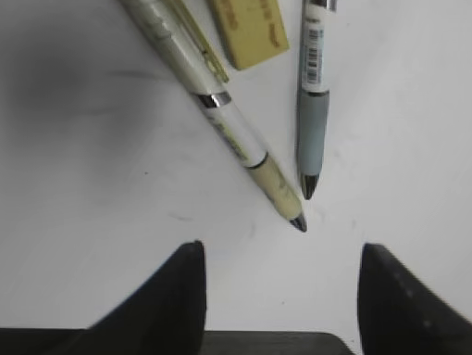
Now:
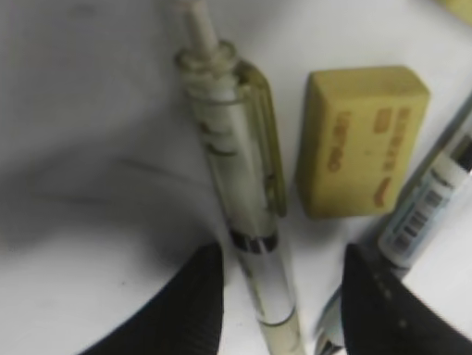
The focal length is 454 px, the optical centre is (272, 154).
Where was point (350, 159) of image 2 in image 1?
[240, 17]
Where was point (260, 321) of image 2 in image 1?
[247, 169]
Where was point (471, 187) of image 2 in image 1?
[332, 17]
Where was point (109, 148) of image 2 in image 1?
[101, 65]
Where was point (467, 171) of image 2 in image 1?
[324, 7]
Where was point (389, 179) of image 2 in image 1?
[273, 24]
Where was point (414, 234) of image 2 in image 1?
[315, 64]
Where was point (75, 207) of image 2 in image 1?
[96, 115]
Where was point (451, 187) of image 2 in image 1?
[318, 21]
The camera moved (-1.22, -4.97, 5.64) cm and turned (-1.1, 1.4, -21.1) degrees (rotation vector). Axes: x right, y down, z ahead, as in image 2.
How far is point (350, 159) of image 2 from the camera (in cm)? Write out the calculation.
Same point in image 1: (240, 17)
Lens distortion: small
Without the rotation = (240, 17) rotated by (1.1, -1.4, 21.1) degrees = (282, 3)
Disparity in y = 3 - 159 = -156 px
Pixels from centre = 3 - 154 = -151 px
Depth = (focal length · move down - pixels from centre · move ahead) / disparity = (454 · (-4.97) - (-151) · 5.64) / (-156) = (-2256.38 - (-851.64)) / (-156) = -1404.74 / (-156) = 9.0 cm
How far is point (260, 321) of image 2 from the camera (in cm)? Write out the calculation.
Same point in image 1: (247, 169)
Lens distortion: small
Without the rotation = (247, 169) rotated by (1.1, -1.4, 21.1) degrees = (234, 148)
Disparity in y = 148 - 321 = -173 px
Pixels from centre = 148 - 154 = -6 px
Depth = (focal length · move down - pixels from centre · move ahead) / disparity = (454 · (-4.97) - (-6) · 5.64) / (-173) = (-2256.38 - (-33.84)) / (-173) = -2222.54 / (-173) = 12.8 cm
